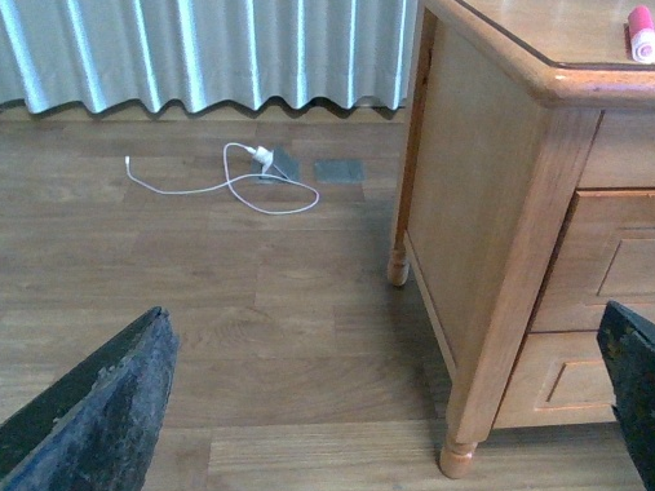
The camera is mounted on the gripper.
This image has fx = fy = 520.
lateral and vertical fingertip move to the pink marker at (642, 29): right: 21 centimeters, then up: 1 centimeter
the drawer at (654, 252) left or right of hand: right
axial distance tip to the pink marker at (642, 29): 30 centimeters
